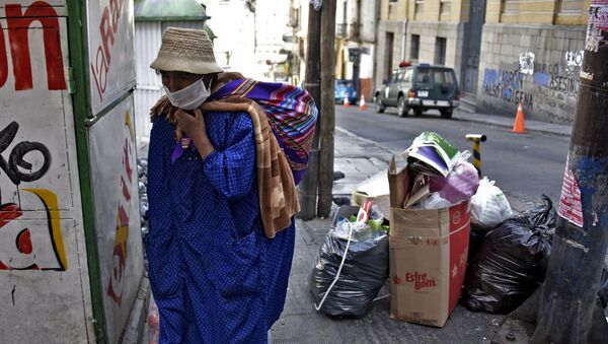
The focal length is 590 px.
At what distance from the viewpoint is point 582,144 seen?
3.11m

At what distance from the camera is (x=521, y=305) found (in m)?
3.67

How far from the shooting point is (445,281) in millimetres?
3656

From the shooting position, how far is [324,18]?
18.2 feet

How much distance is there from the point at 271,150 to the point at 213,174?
0.29 meters

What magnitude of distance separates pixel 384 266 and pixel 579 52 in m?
14.7

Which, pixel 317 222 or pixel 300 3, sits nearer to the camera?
pixel 317 222

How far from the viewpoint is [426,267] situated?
3.62 metres

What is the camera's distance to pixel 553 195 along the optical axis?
746 centimetres

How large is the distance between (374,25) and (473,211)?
31.1 m

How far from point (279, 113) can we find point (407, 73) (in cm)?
1836

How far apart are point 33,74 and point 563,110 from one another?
16.9 meters

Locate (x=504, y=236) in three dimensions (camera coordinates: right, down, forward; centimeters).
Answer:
(132, 43, 387)

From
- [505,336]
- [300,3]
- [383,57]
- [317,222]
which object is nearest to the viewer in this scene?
[505,336]

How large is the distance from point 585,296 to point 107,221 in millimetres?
2571

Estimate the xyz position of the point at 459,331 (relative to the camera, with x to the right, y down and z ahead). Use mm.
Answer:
(975, 997, 3682)

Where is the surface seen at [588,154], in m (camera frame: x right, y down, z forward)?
(1.49, -0.09, 3.09)

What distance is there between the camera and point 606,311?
3.96m

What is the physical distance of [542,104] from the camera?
59.5 feet

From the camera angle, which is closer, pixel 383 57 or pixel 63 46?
pixel 63 46

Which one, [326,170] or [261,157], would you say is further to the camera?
[326,170]

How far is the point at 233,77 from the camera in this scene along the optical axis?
2.58 metres

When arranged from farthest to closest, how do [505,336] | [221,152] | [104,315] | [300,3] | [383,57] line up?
[300,3], [383,57], [505,336], [104,315], [221,152]
